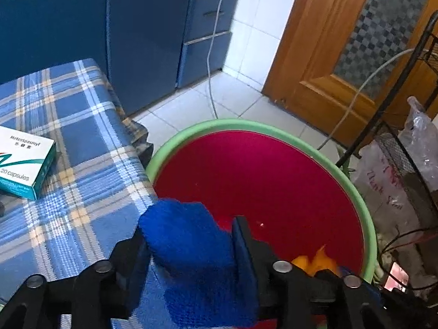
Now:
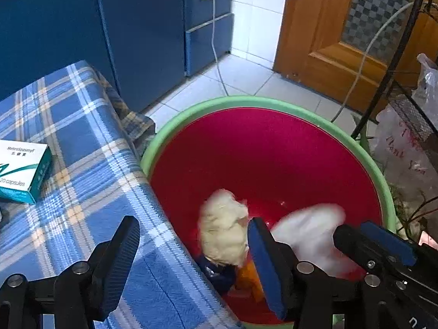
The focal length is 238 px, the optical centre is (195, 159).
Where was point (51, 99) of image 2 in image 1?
[56, 92]
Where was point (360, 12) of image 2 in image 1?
[357, 48]
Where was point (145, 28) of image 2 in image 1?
[146, 34]
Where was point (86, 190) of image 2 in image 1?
[92, 193]
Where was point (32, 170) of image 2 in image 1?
[37, 165]
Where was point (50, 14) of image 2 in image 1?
[58, 4]
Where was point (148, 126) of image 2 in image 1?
[141, 135]
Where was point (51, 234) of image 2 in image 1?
[52, 234]
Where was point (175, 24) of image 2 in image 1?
[175, 35]
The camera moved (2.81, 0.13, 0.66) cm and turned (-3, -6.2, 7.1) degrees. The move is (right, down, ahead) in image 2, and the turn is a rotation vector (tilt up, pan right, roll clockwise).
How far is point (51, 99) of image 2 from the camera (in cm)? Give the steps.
Match in image 1: (56, 92)
Lens distortion: too large to triangulate
Depth ≈ 23.9 cm
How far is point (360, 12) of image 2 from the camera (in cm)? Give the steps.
Match in image 1: (357, 48)
Lens distortion: too large to triangulate
Depth ≈ 67.0 cm
